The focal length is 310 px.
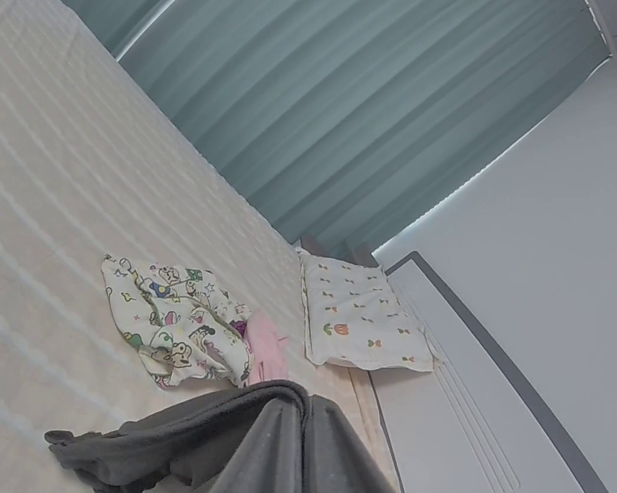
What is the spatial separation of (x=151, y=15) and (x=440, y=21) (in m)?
1.517

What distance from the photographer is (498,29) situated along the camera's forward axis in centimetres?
134.1

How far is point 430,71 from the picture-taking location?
4.717 feet

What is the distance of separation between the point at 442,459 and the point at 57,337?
0.879 metres

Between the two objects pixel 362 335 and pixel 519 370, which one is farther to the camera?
pixel 362 335

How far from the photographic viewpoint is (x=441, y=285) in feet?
3.894

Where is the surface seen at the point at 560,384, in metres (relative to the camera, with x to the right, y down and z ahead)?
(0.637, 0.349, 0.601)

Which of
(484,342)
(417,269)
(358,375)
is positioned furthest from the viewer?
(417,269)

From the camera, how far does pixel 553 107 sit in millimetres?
1520

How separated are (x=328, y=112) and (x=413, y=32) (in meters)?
0.636

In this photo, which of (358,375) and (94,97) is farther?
(358,375)

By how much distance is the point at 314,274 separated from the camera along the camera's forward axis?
124.4 centimetres

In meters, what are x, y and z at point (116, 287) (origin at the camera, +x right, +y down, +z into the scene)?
(-0.287, 0.062, 0.409)

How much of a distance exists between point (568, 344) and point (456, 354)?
345 mm

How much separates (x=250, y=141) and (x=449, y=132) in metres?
1.103

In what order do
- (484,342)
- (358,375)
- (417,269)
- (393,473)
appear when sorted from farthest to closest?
(417,269) > (358,375) > (484,342) > (393,473)

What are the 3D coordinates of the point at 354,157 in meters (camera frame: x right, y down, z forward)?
(0.248, -0.482, 1.611)

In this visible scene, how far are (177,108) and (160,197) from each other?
984 millimetres

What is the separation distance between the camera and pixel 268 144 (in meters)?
1.557

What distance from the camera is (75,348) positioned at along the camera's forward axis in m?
0.312

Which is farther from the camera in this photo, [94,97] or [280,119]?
[280,119]

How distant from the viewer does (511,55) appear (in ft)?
4.585

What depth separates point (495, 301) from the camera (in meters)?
0.959
